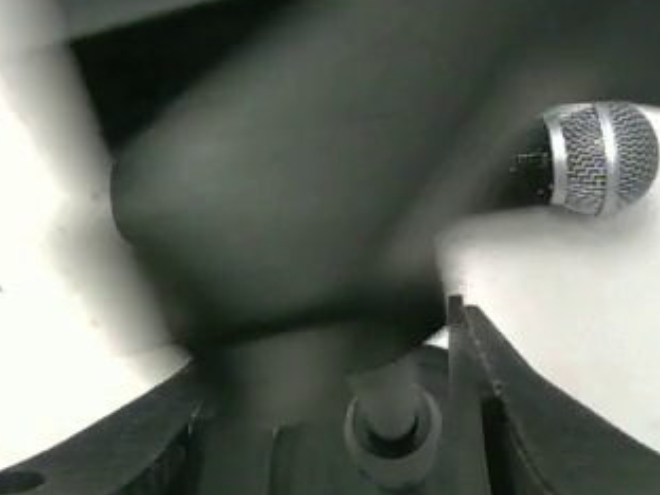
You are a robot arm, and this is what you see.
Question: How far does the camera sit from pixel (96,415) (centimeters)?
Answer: ~35.7 cm

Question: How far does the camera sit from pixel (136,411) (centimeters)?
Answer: ~10.1 cm

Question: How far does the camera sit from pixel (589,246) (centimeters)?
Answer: ~36.4 cm

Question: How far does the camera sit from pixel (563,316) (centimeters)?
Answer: ~35.3 cm

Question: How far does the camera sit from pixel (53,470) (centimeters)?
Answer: ~8.3 cm

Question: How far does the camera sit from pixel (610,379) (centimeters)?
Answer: ~34.2 cm

